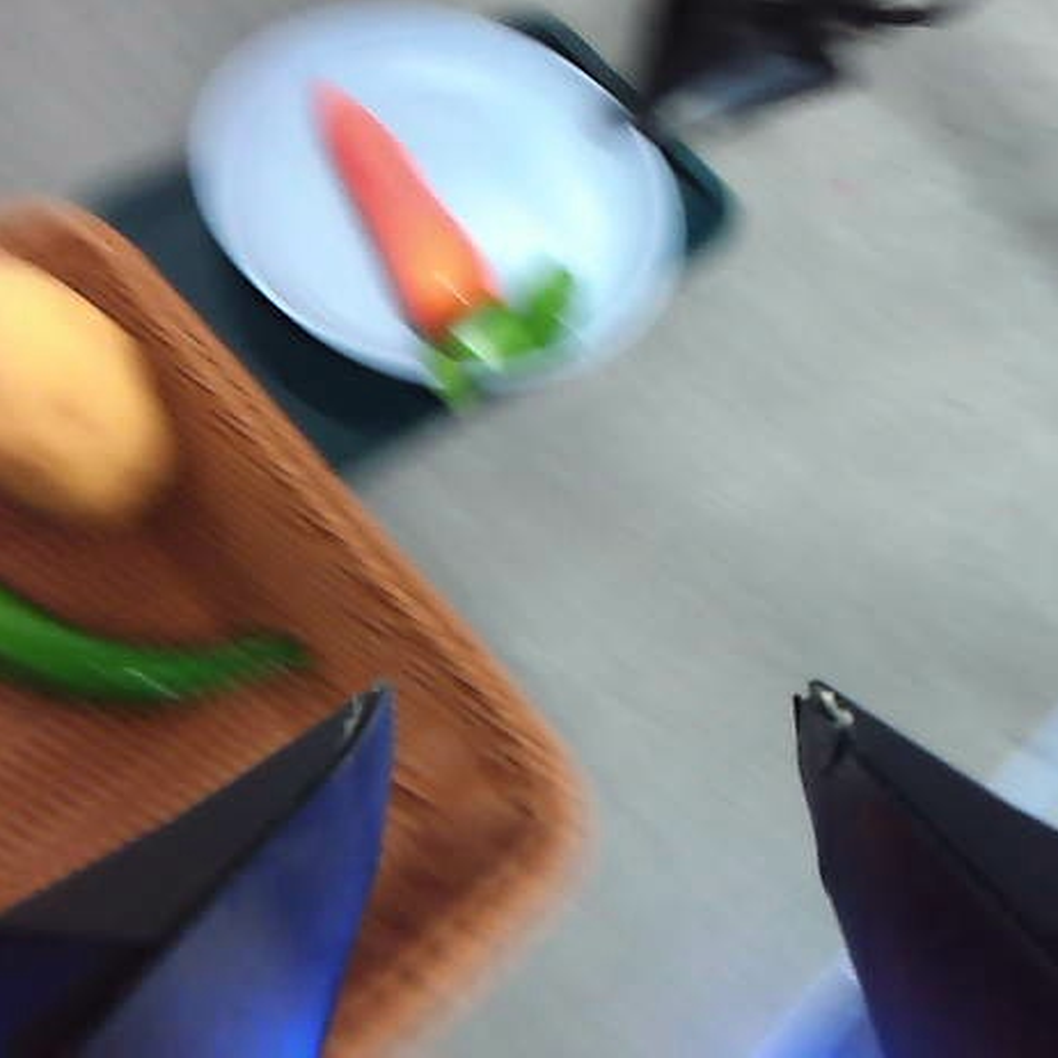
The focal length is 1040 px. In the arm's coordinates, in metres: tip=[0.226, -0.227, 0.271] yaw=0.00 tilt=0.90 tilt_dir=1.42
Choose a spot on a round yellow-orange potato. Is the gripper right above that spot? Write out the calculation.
Round yellow-orange potato: at (19, 369)
Spot straight below the gripper: (467, 995)
Gap right in the picture ≈ -0.157 m
Gap up in the picture ≈ 0.172 m
Picture right, in the arm's axes = (cos(yaw), sin(yaw)) = (cos(0.00), sin(0.00)) = (1.000, 0.000)
Picture up, in the arm's axes = (-sin(yaw), cos(yaw)) = (0.000, 1.000)
Move = gap right * picture right + gap up * picture up = -0.157 * (1.000, 0.000) + 0.172 * (0.000, 1.000) = (-0.157, 0.172) m
Target = tip + move = (0.226, -0.227) + (-0.157, 0.172) = (0.069, -0.055) m
Distance to move = sqrt((-0.157)^2 + 0.172^2) = 0.233 m
Lined up (within 0.02 m)? 0.233 >= 0.02, so no
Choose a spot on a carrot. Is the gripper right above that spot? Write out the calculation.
Carrot: at (440, 278)
Spot straight below the gripper: (467, 995)
Gap right in the picture ≈ -0.029 m
Gap up in the picture ≈ 0.273 m
Picture right, in the arm's axes = (cos(yaw), sin(yaw)) = (cos(0.00), sin(0.00)) = (1.000, 0.000)
Picture up, in the arm's axes = (-sin(yaw), cos(yaw)) = (0.000, 1.000)
Move = gap right * picture right + gap up * picture up = -0.029 * (1.000, 0.000) + 0.273 * (0.000, 1.000) = (-0.029, 0.273) m
Target = tip + move = (0.226, -0.227) + (-0.029, 0.273) = (0.197, 0.046) m
Distance to move = sqrt((-0.029)^2 + 0.273^2) = 0.275 m
Lined up (within 0.02 m)? 0.275 >= 0.02, so no
